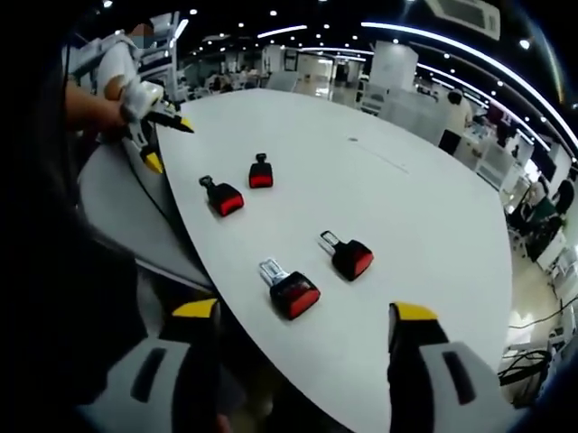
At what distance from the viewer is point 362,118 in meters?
0.92

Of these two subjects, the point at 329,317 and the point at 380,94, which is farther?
the point at 380,94

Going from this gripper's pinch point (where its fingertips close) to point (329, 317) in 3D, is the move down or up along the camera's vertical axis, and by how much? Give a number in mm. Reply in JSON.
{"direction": "down", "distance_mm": 61}

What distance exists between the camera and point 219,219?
1.059 feet

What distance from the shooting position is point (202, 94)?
399.6cm

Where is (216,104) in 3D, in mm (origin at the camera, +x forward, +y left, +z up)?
(1093, 566, 833)

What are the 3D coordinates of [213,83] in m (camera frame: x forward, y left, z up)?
(3.966, 2.302, 3.862)

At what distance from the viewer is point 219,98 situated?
4.136 feet

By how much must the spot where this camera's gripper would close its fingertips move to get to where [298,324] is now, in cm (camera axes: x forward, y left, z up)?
(8.5, 0.0, -6.6)

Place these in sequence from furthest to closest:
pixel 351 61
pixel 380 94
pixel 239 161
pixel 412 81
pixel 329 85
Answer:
pixel 329 85, pixel 351 61, pixel 412 81, pixel 380 94, pixel 239 161

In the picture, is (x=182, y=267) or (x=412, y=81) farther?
(x=412, y=81)

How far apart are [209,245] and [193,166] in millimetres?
288

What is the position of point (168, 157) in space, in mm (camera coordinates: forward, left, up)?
(497, 414, 206)

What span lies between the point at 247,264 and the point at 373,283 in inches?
7.36

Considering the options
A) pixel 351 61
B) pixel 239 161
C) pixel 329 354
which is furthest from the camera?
pixel 351 61

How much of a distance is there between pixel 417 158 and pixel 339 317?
26.98 inches

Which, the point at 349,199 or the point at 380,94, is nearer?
the point at 349,199

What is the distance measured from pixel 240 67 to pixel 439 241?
6029 millimetres

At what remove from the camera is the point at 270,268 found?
0.26 m

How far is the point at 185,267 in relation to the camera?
0.22 metres

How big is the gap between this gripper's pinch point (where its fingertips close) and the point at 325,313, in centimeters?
11.7

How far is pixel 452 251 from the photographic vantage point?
0.977 feet

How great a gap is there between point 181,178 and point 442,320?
2.024 feet

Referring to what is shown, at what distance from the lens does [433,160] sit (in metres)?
0.63

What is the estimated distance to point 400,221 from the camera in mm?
348

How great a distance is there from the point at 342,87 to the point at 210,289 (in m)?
5.91

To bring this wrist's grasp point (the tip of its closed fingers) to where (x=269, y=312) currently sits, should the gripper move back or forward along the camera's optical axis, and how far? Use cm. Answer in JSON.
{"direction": "forward", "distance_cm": 9.3}
